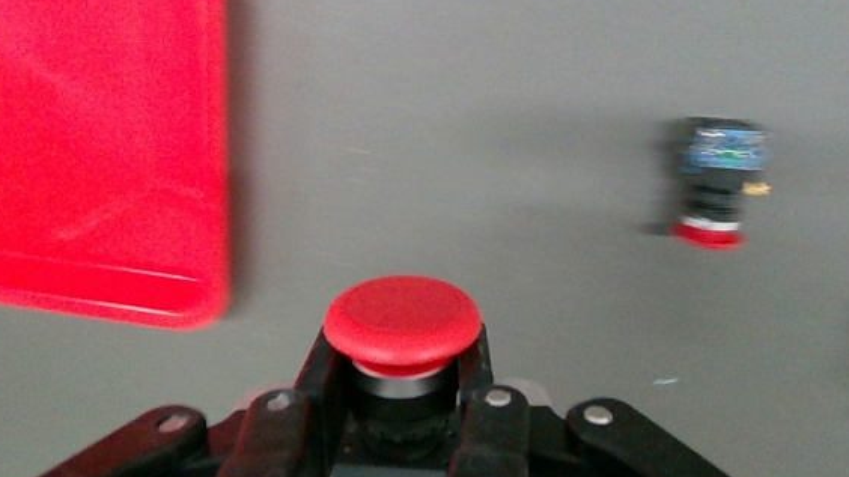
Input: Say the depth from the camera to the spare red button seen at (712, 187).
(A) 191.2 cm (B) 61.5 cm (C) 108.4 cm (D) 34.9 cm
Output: D
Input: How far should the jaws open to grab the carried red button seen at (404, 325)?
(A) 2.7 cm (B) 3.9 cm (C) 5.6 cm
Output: B
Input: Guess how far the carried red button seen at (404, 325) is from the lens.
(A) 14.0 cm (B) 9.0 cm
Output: A
